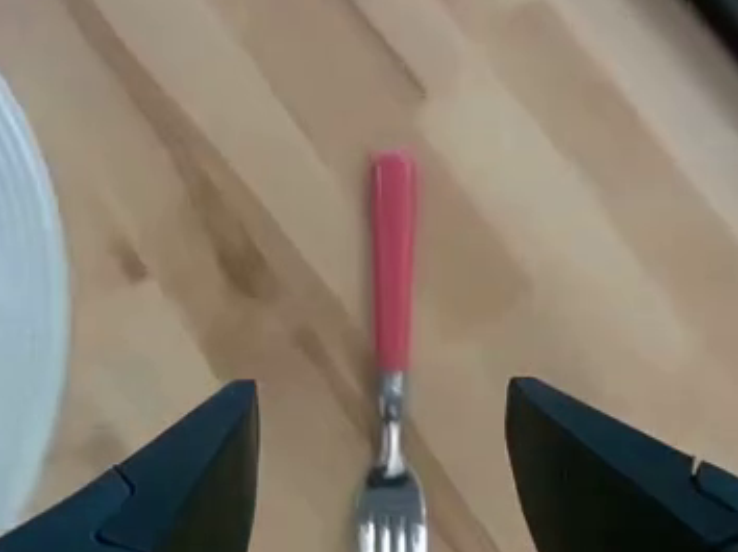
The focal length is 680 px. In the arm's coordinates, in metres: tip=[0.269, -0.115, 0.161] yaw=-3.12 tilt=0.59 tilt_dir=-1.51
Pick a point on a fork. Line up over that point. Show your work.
Fork: pixel (388, 378)
Where the gripper would land: (371, 441)
Offset right in the picture ≈ 0.008 m
Offset up in the picture ≈ 0.025 m
Picture right, in the arm's axes = (cos(yaw), sin(yaw)) = (cos(-3.12), sin(-3.12)) = (-1.000, -0.022)
Picture up, in the arm's axes = (-sin(yaw), cos(yaw)) = (0.022, -1.000)
Move = offset right × picture right + offset up × picture up = 0.008 × (-1.000, -0.022) + 0.025 × (0.022, -1.000) = (-0.007, -0.025) m
Target = tip + move = (0.269, -0.115) + (-0.007, -0.025) = (0.262, -0.140) m
Length of the move = √((-0.007)² + (-0.025)²) = 0.026 m
Lined up to begin with (within 0.02 m)? 0.026 ≥ 0.02, so no
